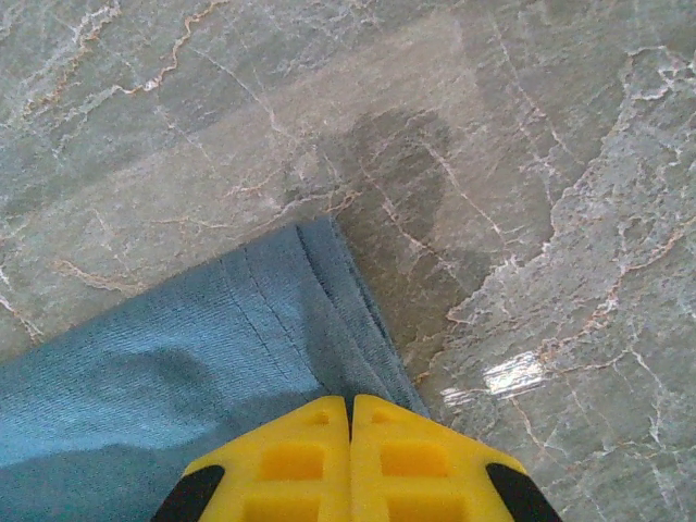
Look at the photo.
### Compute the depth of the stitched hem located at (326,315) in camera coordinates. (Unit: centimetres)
about 9.3 cm

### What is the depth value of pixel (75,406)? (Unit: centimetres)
about 9.9 cm

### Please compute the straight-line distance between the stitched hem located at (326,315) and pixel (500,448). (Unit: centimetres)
about 5.6 cm

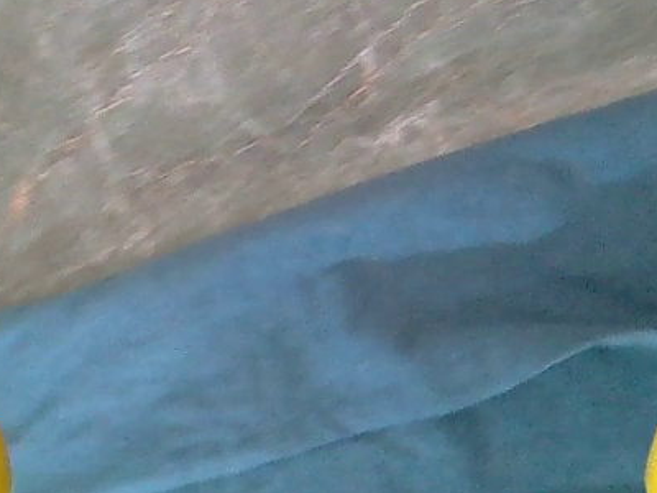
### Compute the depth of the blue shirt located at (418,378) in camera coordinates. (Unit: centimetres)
about 22.3 cm

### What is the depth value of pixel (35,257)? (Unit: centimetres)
about 31.3 cm

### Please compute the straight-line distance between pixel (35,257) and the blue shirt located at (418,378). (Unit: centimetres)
about 20.0 cm

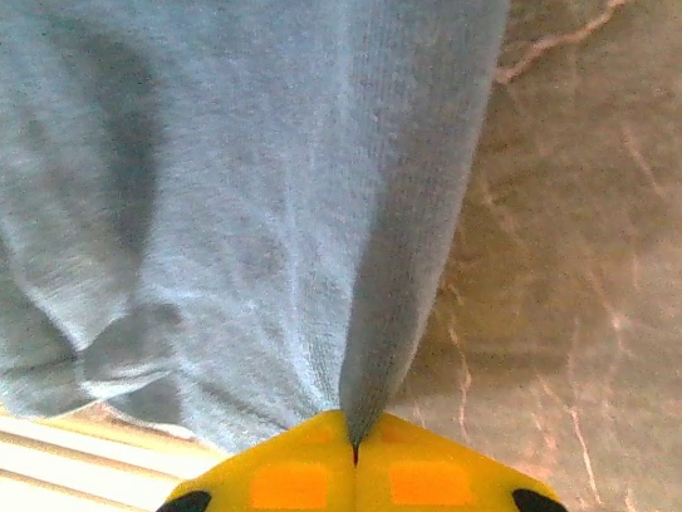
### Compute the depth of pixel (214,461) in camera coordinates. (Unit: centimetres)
about 15.2 cm

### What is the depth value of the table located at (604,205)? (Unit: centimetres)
about 7.2 cm

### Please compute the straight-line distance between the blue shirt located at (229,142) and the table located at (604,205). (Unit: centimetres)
about 6.4 cm

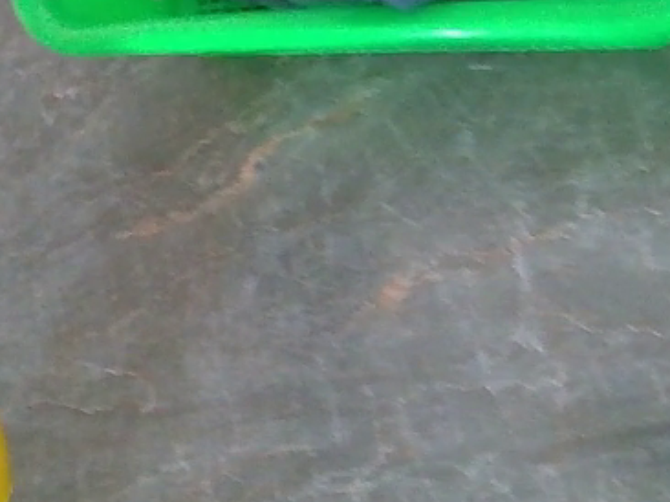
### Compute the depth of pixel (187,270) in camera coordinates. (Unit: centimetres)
about 40.6 cm

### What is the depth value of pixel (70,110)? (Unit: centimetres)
about 47.5 cm

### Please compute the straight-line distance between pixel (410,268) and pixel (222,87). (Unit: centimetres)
about 16.3 cm

